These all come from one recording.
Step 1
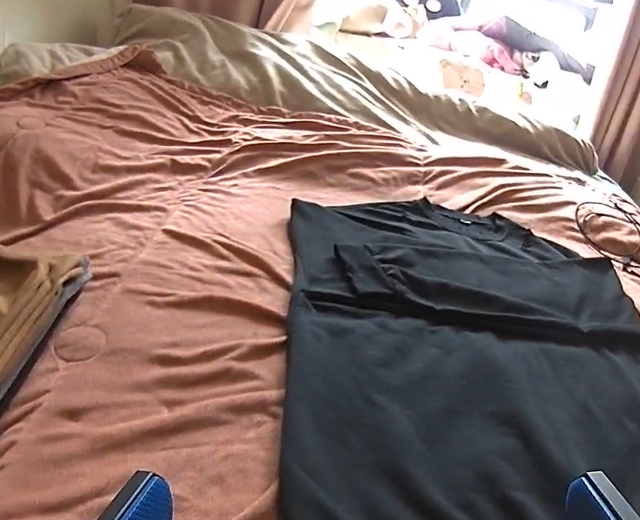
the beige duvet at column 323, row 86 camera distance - 47.0 inches.
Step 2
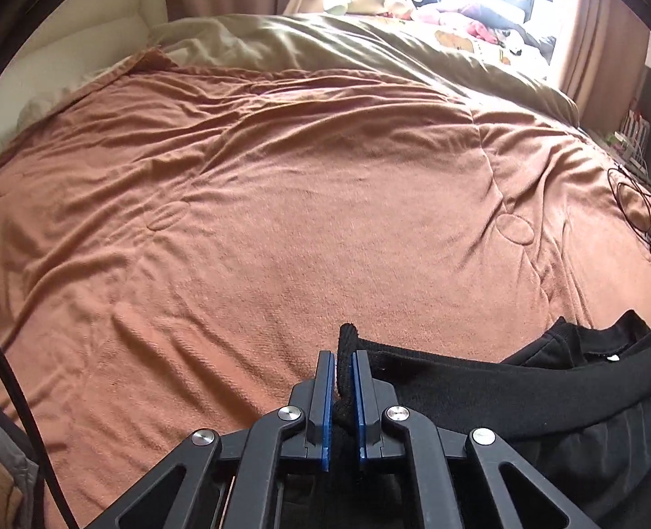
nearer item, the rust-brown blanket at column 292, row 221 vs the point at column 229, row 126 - The rust-brown blanket at column 292, row 221.
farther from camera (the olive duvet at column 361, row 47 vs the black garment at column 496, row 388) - The olive duvet.
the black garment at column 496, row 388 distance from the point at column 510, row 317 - 3.8 inches.
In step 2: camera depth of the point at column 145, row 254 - 9.4 inches.
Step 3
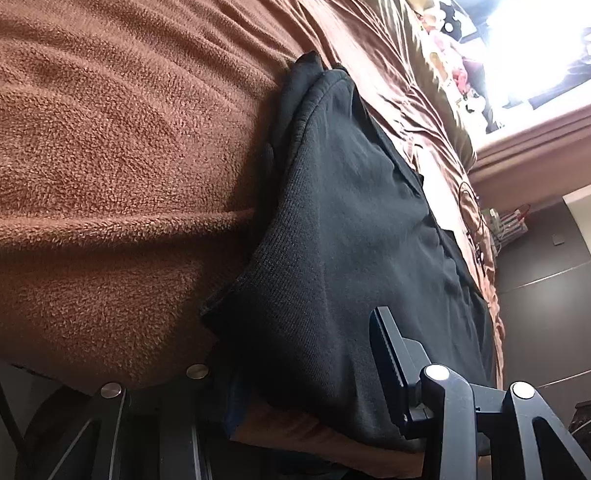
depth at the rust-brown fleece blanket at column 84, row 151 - 3.1 inches.
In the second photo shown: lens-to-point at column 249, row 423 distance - 5.6 inches.
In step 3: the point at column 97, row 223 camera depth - 3.0 inches.
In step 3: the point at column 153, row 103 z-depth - 4.2 inches.
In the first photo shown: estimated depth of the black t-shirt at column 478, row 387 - 17.9 inches.
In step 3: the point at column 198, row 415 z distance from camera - 2.5 inches.
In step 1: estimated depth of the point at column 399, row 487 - 13.3 inches.
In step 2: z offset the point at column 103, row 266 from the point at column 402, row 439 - 6.2 inches.
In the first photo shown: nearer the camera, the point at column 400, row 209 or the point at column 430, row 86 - The point at column 400, row 209.
